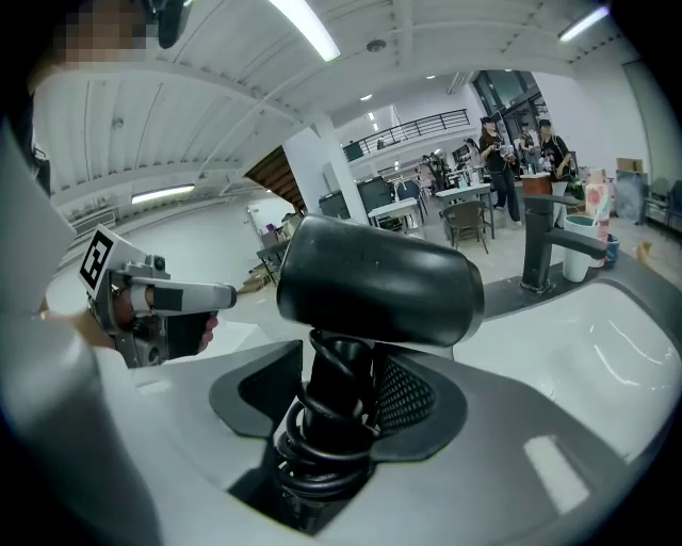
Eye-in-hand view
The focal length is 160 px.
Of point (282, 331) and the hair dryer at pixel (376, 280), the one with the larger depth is point (282, 331).
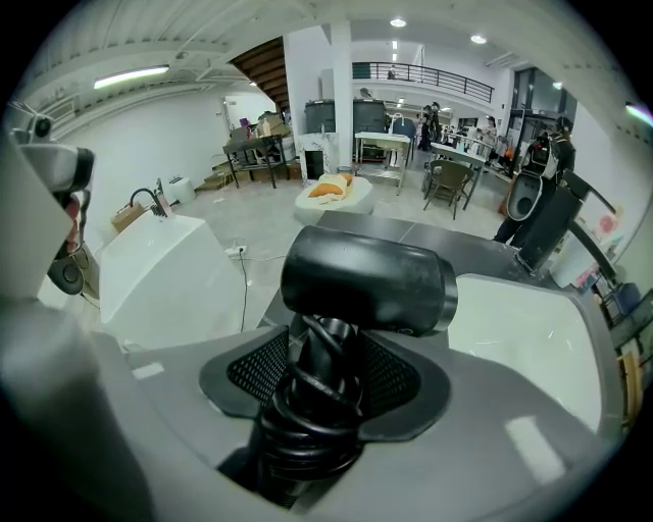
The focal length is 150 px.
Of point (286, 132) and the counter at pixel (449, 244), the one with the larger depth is point (286, 132).
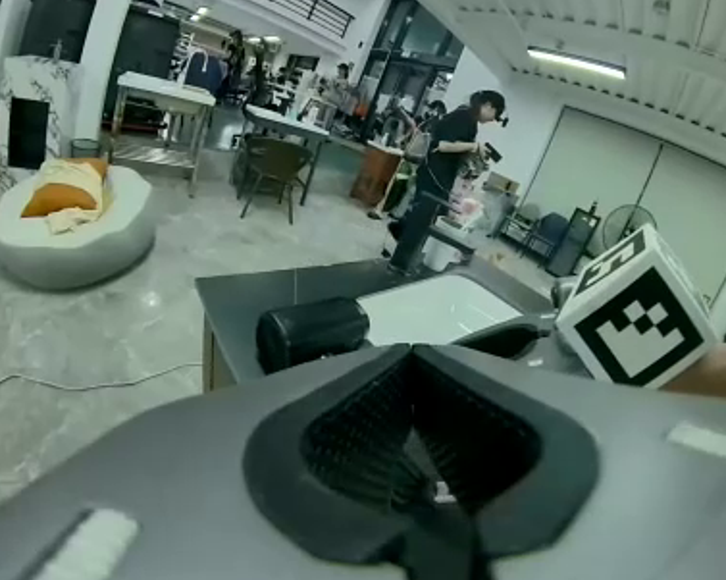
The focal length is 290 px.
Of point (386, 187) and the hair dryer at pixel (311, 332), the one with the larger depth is point (386, 187).
